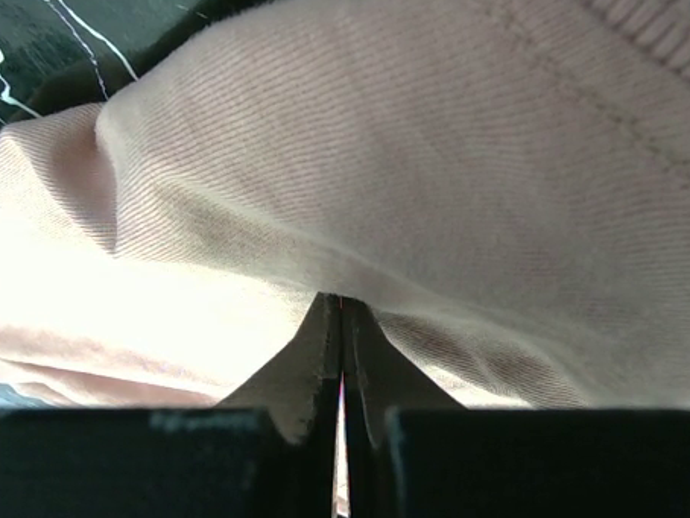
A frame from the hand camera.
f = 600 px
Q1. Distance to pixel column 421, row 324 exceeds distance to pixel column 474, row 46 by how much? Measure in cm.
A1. about 6.0 cm

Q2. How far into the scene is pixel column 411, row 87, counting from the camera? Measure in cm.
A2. about 6.7 cm

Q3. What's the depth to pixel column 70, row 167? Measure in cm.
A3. about 11.6 cm

